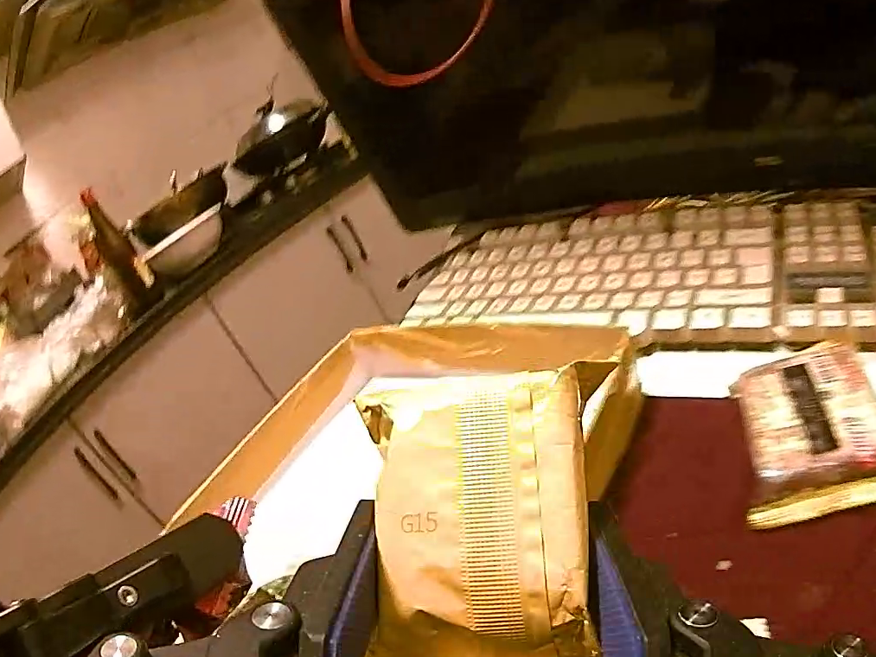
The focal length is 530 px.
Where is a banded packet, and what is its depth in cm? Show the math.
Pixel: (482, 482)
Edges: (379, 550), (586, 531)
Apparent size = √((586 − 379)² + (550 − 531)²) = 208 px
Physical size ≈ 4.1 cm
Depth = focal length × physical size ÷ apparent size = 530 × 4.1 ÷ 208 = 10.4 cm
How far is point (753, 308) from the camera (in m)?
0.277
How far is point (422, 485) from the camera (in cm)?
10.6
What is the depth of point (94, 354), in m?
0.837
